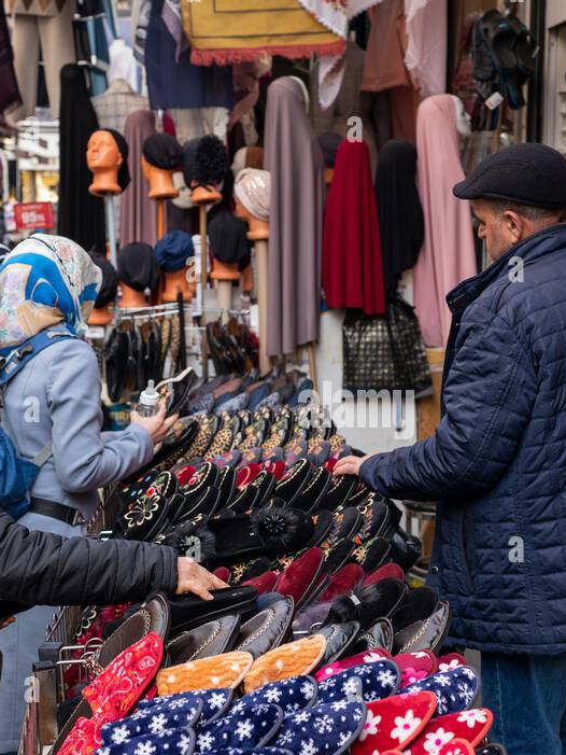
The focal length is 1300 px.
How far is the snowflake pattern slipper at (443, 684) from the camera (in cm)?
224.6
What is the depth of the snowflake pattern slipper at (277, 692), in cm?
212.5
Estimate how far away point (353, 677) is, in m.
2.209
